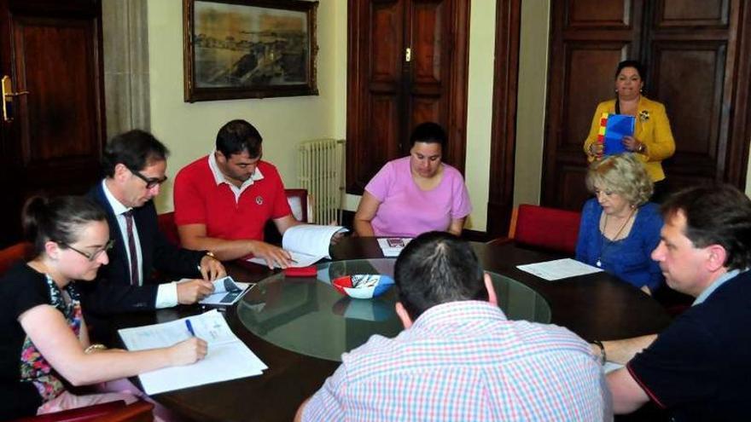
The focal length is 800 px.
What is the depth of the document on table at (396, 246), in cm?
329.1
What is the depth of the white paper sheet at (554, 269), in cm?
292.2
